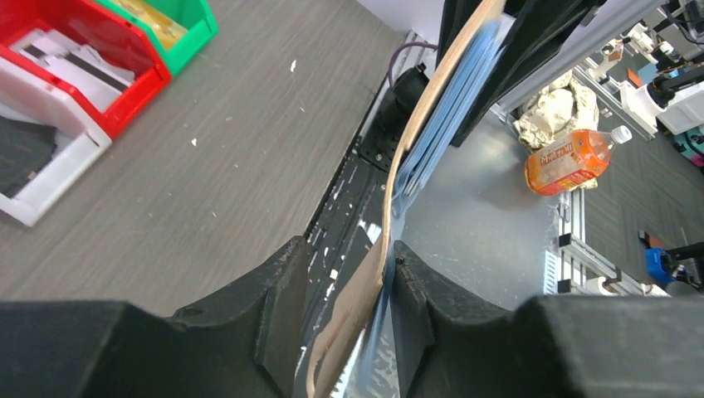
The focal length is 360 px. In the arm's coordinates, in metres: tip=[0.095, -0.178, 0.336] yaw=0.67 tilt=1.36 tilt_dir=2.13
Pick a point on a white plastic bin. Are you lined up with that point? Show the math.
White plastic bin: pixel (58, 178)
Going straight down, the gripper lands at: (345, 243)
Offset right in the picture ≈ -0.187 m
Offset up in the picture ≈ 0.131 m
Picture right, in the arm's axes = (cos(yaw), sin(yaw)) = (cos(0.67), sin(0.67)) = (0.784, 0.621)
Picture up, in the arm's axes = (-sin(yaw), cos(yaw)) = (-0.621, 0.784)
Move = offset right × picture right + offset up × picture up = -0.187 × (0.784, 0.621) + 0.131 × (-0.621, 0.784) = (-0.228, -0.013) m
New position = tip + move = (0.095, -0.178) + (-0.228, -0.013) = (-0.133, -0.191) m
Distance to move = √((-0.228)² + (-0.013)²) = 0.228 m
Lined up (within 0.02 m)? 0.228 ≥ 0.02, so no
